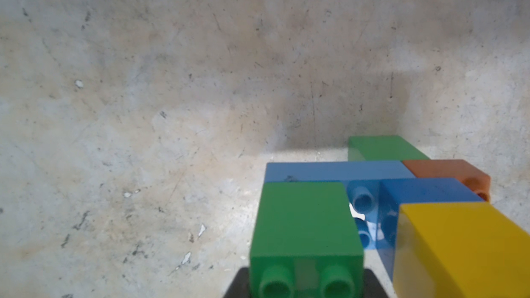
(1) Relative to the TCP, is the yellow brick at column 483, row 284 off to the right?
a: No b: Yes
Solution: b
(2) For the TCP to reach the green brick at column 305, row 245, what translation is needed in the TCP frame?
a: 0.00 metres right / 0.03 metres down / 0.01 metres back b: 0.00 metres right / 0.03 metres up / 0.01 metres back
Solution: b
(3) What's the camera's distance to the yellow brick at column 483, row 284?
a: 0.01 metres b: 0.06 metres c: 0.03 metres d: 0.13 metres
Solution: b
